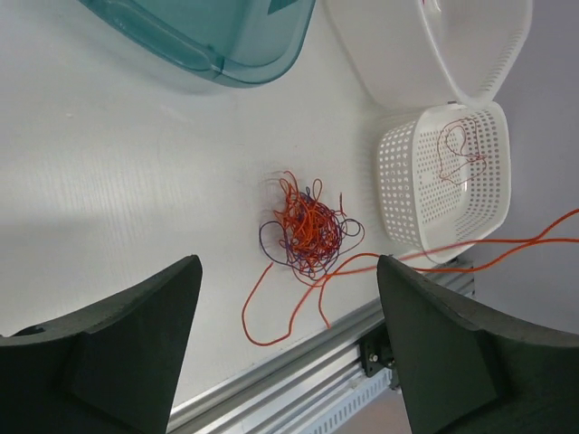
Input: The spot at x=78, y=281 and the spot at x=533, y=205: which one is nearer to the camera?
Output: Looking at the spot at x=78, y=281 and the spot at x=533, y=205, what sits nearer the lens is the spot at x=78, y=281.
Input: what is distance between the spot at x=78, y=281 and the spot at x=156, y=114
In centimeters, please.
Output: Taking depth into account, the spot at x=78, y=281 and the spot at x=156, y=114 are 17.4 centimetres apart.
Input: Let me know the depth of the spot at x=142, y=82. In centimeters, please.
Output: Relative to the camera, the spot at x=142, y=82 sits at a depth of 34.3 centimetres.
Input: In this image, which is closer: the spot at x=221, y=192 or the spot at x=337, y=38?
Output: Between the spot at x=221, y=192 and the spot at x=337, y=38, the one closer to the camera is the spot at x=221, y=192.
